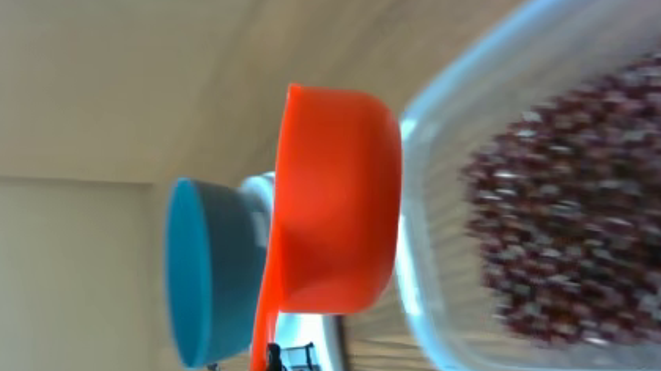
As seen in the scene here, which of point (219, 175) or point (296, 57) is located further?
point (219, 175)

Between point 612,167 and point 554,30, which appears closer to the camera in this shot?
point 554,30

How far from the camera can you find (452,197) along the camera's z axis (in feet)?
0.735

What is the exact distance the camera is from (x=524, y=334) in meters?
0.204

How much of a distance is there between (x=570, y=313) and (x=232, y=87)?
1.763ft

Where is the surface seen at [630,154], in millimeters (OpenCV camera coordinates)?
(99, -10, 182)

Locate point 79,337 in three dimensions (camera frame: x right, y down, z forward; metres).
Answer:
(-0.555, 0.335, 1.056)

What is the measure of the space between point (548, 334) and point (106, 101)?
0.735 m

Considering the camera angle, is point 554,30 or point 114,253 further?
point 114,253

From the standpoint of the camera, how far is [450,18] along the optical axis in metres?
0.304

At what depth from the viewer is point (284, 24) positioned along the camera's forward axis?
510mm

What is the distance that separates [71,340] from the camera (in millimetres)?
1047

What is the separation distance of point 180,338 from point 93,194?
79.0cm

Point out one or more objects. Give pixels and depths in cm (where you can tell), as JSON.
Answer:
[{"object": "bowl", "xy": [197, 272]}, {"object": "scoop", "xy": [337, 203], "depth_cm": 11.5}, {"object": "clear plastic tub", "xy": [594, 360]}]

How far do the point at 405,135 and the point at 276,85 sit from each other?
33.6 centimetres

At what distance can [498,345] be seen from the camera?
0.653 feet

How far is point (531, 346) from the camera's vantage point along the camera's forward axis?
0.655ft

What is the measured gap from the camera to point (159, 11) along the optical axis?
58.0cm
